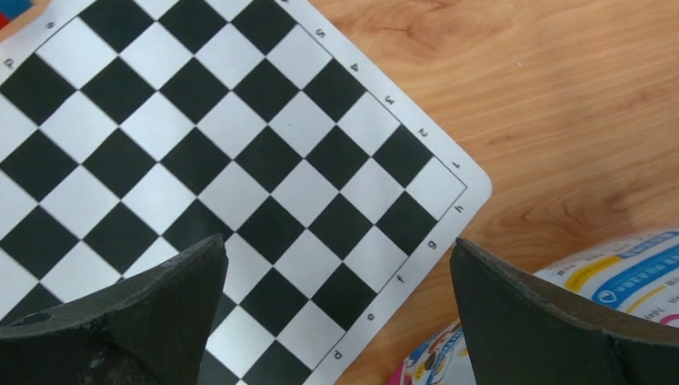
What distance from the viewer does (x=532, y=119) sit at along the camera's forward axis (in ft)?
1.098

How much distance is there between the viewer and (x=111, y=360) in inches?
2.92

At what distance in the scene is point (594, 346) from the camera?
6.6 centimetres

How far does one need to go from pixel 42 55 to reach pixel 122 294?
270mm

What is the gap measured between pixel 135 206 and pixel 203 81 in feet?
0.336

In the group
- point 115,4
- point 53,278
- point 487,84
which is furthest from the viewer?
point 487,84

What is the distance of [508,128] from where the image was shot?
33.0 cm

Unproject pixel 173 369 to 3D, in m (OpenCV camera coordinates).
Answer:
(-0.044, 0.047, 0.102)

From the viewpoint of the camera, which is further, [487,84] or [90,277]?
[487,84]

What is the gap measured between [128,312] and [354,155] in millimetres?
238

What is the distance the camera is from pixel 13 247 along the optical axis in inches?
10.33

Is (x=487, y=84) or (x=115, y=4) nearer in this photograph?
(x=115, y=4)

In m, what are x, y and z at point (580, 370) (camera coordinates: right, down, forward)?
(0.044, 0.033, 0.070)

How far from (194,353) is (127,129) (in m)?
0.216

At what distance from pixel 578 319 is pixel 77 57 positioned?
1.086 ft

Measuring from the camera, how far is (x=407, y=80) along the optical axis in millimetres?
319

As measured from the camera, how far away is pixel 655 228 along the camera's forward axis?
1.133 feet

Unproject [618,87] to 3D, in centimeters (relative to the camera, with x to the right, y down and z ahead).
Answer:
(25.2, -9.4, 35.2)

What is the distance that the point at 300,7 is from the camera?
1.012 feet

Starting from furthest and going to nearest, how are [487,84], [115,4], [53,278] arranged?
1. [487,84]
2. [115,4]
3. [53,278]

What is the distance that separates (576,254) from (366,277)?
177 mm

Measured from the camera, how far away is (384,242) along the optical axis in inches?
11.95
